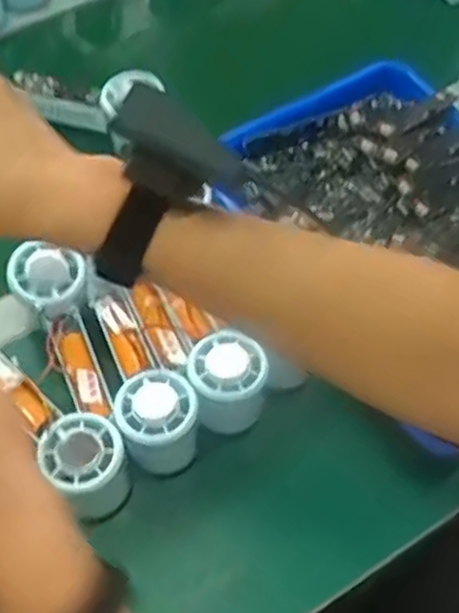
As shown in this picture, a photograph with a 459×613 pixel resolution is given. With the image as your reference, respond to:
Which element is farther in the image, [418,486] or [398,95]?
[398,95]

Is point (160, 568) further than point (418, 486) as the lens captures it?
Yes

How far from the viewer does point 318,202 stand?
2.064 ft

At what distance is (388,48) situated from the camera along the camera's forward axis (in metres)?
0.97

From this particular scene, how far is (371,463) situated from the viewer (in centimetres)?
62.3

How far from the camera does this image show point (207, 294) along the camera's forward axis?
39.3 centimetres

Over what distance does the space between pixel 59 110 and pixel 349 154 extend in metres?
0.27

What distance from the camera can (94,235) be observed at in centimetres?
37.7

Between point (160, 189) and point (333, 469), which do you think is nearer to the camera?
point (160, 189)

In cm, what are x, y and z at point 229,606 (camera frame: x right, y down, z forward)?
(0.0, 28.7, 68.9)

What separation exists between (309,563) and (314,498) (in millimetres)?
70

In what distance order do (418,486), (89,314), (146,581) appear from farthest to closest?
(146,581) → (418,486) → (89,314)

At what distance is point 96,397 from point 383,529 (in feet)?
0.94

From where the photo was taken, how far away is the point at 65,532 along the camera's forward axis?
293 millimetres

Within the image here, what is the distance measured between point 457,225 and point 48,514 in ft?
1.51

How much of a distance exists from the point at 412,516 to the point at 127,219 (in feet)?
1.31

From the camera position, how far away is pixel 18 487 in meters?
0.28

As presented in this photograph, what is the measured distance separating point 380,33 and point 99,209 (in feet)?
2.33

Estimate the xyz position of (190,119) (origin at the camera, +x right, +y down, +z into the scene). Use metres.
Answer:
(-0.018, -0.088, 0.358)

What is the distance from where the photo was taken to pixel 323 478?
2.119 ft

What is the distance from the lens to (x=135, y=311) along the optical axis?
571 millimetres

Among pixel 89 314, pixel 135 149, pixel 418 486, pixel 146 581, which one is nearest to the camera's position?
pixel 135 149

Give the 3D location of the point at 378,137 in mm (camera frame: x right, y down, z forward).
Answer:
(132, -148, 673)
